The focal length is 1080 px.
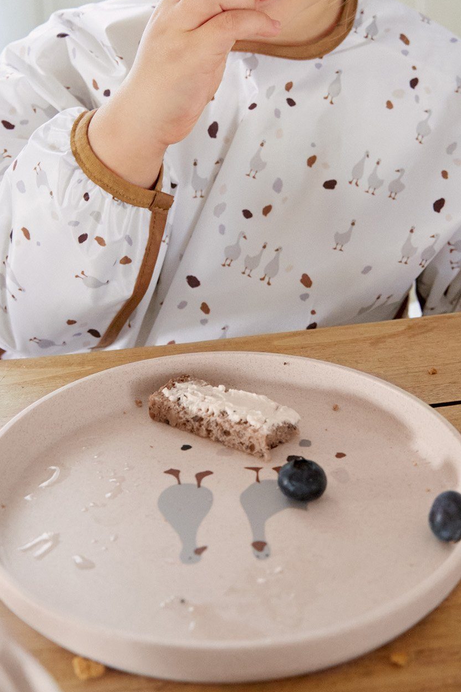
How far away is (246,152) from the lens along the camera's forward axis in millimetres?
963

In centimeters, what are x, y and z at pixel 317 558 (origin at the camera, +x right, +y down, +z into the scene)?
(4, 9, 50)

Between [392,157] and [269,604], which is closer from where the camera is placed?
[269,604]

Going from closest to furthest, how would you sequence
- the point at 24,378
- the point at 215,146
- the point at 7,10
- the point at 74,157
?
the point at 24,378 → the point at 74,157 → the point at 215,146 → the point at 7,10

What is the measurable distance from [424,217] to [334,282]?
0.34 feet

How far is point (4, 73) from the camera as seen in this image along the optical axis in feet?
3.11

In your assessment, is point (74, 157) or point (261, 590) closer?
point (261, 590)

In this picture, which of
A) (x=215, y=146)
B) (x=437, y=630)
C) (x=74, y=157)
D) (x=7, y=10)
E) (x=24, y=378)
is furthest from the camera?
(x=7, y=10)

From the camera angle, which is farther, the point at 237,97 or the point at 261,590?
the point at 237,97

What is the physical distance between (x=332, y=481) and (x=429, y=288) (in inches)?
20.4

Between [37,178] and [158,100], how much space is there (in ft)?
0.44

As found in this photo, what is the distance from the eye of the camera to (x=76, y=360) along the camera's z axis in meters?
0.70

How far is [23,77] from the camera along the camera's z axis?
0.94 metres

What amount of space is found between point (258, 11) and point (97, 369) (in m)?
0.31

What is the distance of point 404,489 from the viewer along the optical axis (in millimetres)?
550

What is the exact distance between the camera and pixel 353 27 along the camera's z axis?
3.29 ft

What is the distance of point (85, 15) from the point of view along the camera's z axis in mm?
992

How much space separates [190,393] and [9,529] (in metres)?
0.13

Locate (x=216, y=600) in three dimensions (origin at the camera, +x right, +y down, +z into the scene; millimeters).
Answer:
(-6, 106, 475)

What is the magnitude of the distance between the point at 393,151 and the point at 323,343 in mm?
332

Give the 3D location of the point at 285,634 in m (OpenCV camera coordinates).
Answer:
(0.02, 0.11, 0.45)

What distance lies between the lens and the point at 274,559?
498 millimetres

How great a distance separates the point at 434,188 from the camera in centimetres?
99
